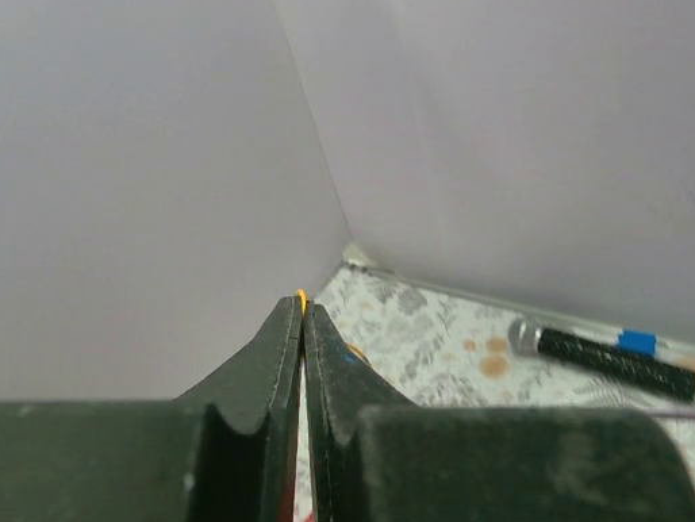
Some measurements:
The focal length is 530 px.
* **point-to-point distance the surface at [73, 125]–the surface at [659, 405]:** 78.3 centimetres
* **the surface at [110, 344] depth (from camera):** 67.9 centimetres
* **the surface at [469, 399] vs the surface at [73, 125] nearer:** the surface at [73, 125]
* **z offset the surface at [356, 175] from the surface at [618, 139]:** 33.0 centimetres
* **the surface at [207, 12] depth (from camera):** 70.4 centimetres
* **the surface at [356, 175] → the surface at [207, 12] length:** 37.1 centimetres
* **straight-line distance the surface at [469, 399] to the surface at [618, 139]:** 38.6 centimetres
